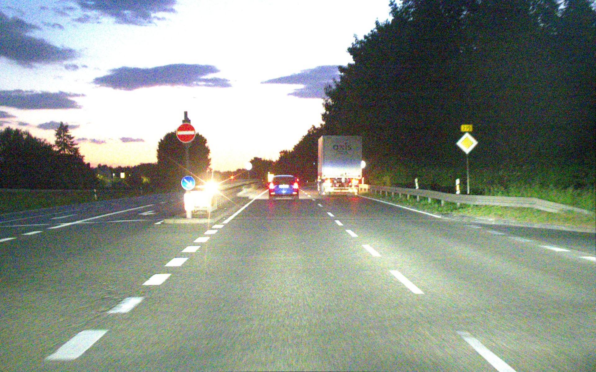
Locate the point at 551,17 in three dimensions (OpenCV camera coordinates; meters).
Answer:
(9.14, -5.84, 38.02)

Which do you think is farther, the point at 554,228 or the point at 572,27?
the point at 572,27

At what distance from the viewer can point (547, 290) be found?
14.8 metres

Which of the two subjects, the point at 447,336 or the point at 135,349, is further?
the point at 447,336

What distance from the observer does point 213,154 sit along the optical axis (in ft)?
106

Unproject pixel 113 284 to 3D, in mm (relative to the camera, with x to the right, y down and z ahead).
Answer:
(-2742, 1531, 15970)

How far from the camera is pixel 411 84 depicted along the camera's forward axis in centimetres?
5556

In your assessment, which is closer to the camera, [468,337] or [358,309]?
[468,337]

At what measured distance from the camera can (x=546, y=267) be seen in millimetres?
18459

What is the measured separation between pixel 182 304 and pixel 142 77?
19768mm

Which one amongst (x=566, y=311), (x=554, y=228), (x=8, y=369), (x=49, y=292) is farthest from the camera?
(x=554, y=228)

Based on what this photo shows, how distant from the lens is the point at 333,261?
19784 mm

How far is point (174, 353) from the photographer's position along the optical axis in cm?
964

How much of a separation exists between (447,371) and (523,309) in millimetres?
4343

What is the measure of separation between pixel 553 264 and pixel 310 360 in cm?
1093

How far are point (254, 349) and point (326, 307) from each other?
3201 mm

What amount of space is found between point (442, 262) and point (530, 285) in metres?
4.44

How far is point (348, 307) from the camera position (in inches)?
512

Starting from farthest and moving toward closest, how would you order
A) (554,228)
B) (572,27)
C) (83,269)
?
(572,27)
(554,228)
(83,269)

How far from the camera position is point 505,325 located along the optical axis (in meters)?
11.5

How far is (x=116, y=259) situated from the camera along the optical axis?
20.6 m

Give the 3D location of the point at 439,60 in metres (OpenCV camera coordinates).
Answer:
(7.31, -6.16, 54.30)

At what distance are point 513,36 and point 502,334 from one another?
3030cm
